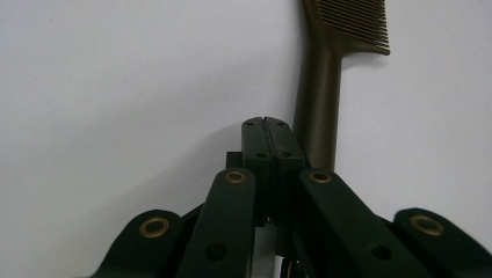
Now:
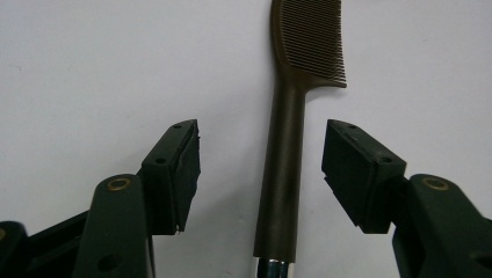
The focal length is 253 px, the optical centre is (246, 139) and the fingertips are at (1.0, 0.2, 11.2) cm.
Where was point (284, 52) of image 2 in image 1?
[318, 8]
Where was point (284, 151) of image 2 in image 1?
[317, 127]
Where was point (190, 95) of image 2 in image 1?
[201, 58]
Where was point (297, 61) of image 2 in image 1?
[334, 21]
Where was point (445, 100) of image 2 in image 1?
out of view
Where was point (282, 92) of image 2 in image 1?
[314, 54]
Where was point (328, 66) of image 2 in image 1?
[371, 29]
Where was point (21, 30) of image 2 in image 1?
out of view
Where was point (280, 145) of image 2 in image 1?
[312, 119]
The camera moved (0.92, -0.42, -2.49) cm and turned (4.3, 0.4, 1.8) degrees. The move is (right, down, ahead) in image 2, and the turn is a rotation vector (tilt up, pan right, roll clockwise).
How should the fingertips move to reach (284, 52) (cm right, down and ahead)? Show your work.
Match in image 1: (318, 8)
Lens distortion: small
With the camera's turn undone = (318, 8) rotated by (-4.3, -0.4, -1.8) degrees = (310, 29)
Disparity in x = 310 - 284 = 26 px
Pixels from centre = 310 - 246 = 64 px
Depth = (focal length * move right - pixels from centre * move ahead) / disparity = (253 * 0.92 - 64 * (-2.49)) / 26 = (232.76 - (-159.36)) / 26 = 392.12 / 26 = 15.1 cm
Right of the camera = (x - centre x) * depth / focal length = (284 - 246) * 15.1 / 253 = 2.3 cm
Down from the camera = (y - centre y) * depth / focal length = (52 - 139) * 15.1 / 253 = -5.2 cm
From the fingertips = (right, down, depth) - fingertips = (2.3, -5.2, 15.1) - (1.0, 0.2, 11.2) = (1.3, -5.4, 3.9) cm
Between the fingers? no
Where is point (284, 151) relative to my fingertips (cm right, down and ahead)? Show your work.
Match in image 1: (317, 127)
Lens distortion: small
With the camera's turn undone = (317, 127) rotated by (-4.3, -0.4, -1.8) degrees = (315, 144)
Disparity in x = 315 - 284 = 31 px
Pixels from centre = 315 - 246 = 69 px
Depth = (focal length * move right - pixels from centre * move ahead) / disparity = (253 * 0.92 - 69 * (-2.49)) / 31 = (232.76 - (-171.81)) / 31 = 404.57 / 31 = 13.1 cm
Right of the camera = (x - centre x) * depth / focal length = (284 - 246) * 13.1 / 253 = 2.0 cm
Down from the camera = (y - centre y) * depth / focal length = (151 - 139) * 13.1 / 253 = 0.6 cm
From the fingertips = (right, down, depth) - fingertips = (2.0, 0.6, 13.1) - (1.0, 0.2, 11.2) = (1.0, 0.4, 1.9) cm
Between the fingers? no
